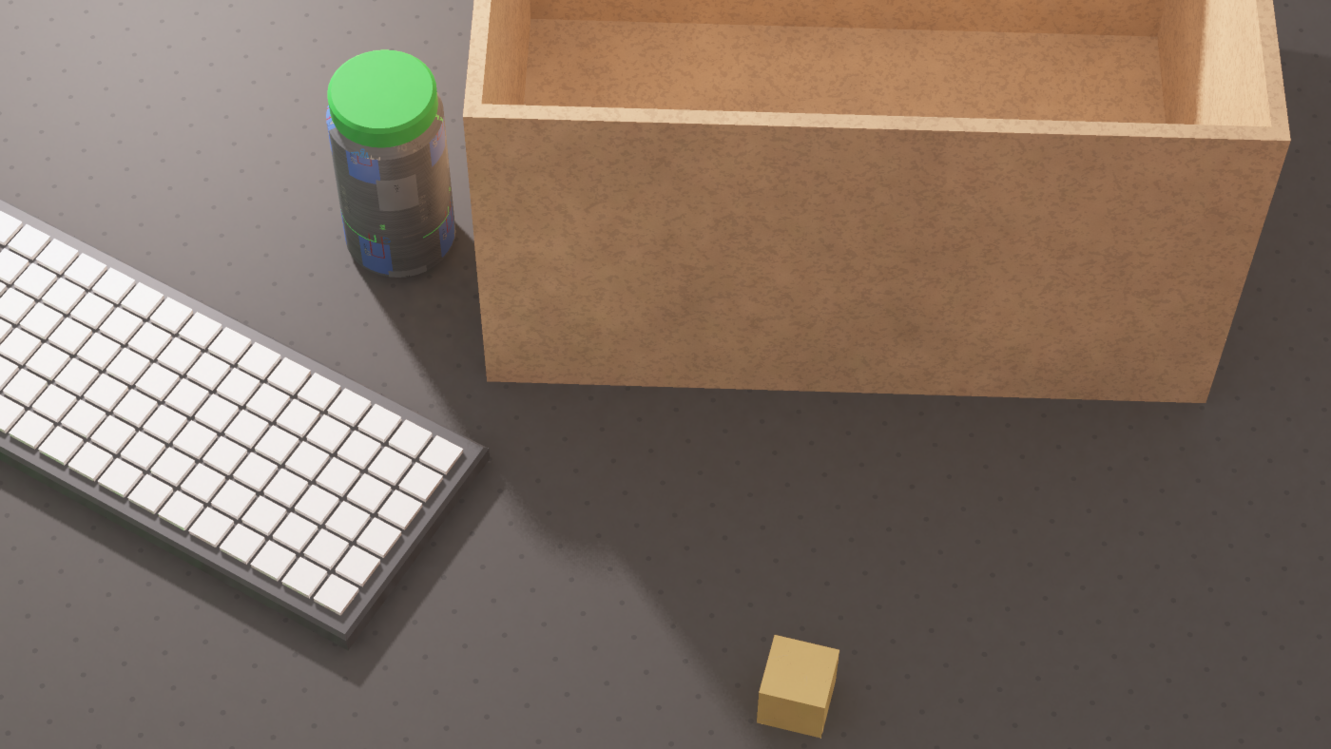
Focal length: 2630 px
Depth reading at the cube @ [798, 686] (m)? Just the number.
1.26
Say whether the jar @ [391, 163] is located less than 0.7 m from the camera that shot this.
no
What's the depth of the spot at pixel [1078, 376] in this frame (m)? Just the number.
1.37
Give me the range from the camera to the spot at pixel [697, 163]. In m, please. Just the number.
1.23
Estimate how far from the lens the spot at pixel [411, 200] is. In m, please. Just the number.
1.37
